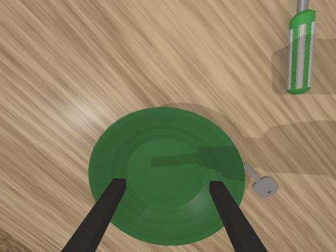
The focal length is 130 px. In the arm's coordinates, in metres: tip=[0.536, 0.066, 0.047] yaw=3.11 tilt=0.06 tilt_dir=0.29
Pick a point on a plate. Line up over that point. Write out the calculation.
Plate: at (166, 174)
Spot straight below the gripper: (169, 166)
Gap right in the image ≈ -0.003 m
Gap up in the image ≈ -0.010 m
Image right, in the arm's axes = (cos(yaw), sin(yaw)) = (cos(3.11), sin(3.11)) = (-1.000, 0.032)
Image up, in the arm's axes = (-sin(yaw), cos(yaw)) = (-0.032, -1.000)
Move = gap right · image right + gap up · image up = -0.003 · (-1.000, 0.032) + (-0.010) · (-0.032, -1.000) = (0.003, 0.010) m
Goal = tip + move = (0.536, 0.066) + (0.003, 0.010) = (0.539, 0.076) m
Length of the move = √(0.003² + 0.010²) = 0.010 m
Lined up before the move (within 0.02 m)? 0.010 < 0.02, so yes
